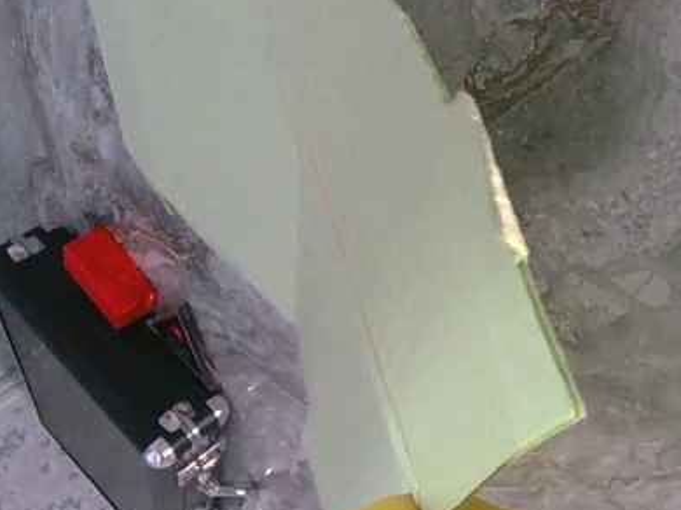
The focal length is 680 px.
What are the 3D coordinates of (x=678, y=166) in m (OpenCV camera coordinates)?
(0.082, -0.021, 0.157)

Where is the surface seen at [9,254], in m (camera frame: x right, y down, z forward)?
(-0.231, 0.000, 0.507)

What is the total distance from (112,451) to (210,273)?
0.205m

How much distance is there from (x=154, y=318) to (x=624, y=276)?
367 mm

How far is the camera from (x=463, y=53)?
188 millimetres

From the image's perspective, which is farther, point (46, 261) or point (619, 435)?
point (46, 261)

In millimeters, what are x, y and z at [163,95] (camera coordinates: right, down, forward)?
(-74, -68, 300)

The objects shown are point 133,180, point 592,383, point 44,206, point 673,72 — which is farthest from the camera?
point 44,206

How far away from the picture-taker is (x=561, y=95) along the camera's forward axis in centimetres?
17.2

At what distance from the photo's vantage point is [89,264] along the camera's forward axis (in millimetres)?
467

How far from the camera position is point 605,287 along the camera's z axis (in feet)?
0.630

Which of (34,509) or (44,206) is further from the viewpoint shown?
(34,509)

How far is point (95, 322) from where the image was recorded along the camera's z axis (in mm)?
486

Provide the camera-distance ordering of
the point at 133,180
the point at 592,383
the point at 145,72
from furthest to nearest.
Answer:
the point at 133,180 → the point at 145,72 → the point at 592,383

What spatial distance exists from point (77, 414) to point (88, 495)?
39.9cm

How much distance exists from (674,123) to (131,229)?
0.361 m

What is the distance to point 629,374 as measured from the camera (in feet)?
0.664

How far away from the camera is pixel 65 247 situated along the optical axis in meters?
0.469

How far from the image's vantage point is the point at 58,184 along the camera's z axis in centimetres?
50.4

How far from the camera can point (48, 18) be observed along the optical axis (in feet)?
1.226

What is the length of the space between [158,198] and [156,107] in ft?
0.291

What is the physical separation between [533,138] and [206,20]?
0.126 metres

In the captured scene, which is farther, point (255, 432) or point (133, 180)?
point (255, 432)
